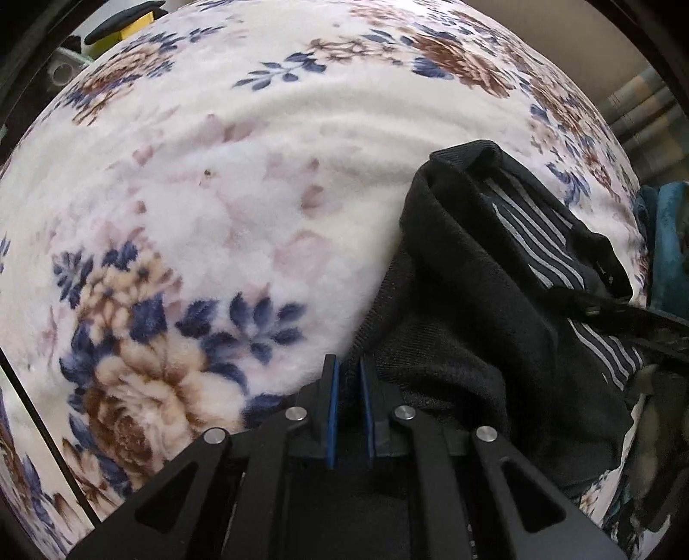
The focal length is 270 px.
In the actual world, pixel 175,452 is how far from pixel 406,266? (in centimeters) Roughly 15.6 cm in a straight line.
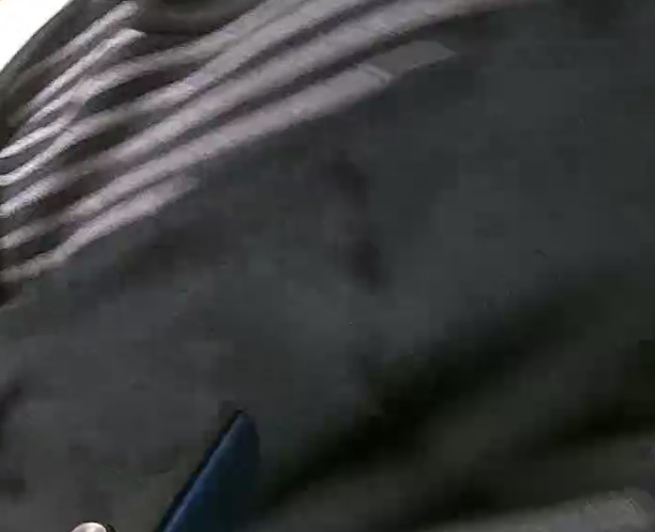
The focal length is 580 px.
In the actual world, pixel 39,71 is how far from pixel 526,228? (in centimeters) Roughly 33.7 cm in a straight line.
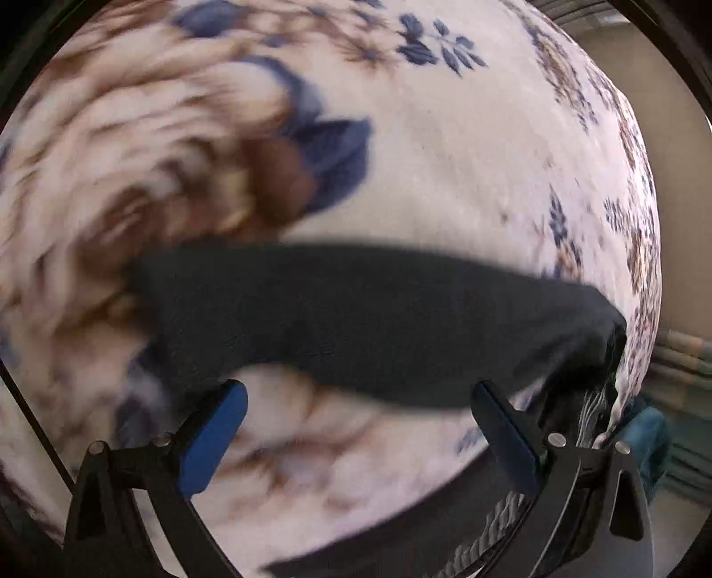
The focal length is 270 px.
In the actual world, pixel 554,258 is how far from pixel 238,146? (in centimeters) Roughly 24.4 cm in a straight line.
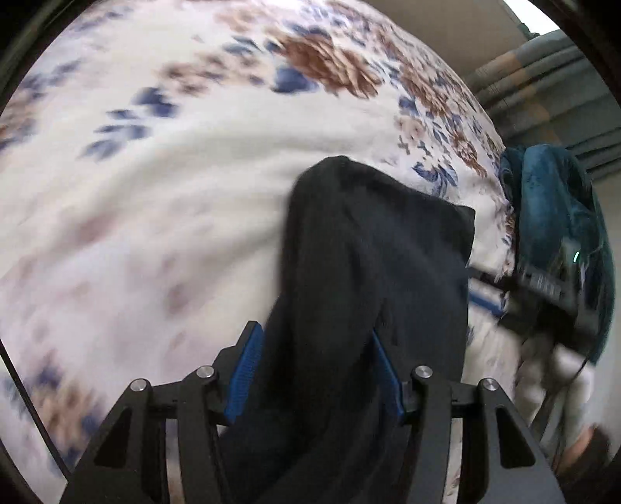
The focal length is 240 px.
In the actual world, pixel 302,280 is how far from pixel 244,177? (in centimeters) Roughly 7.4 cm in a straight line.
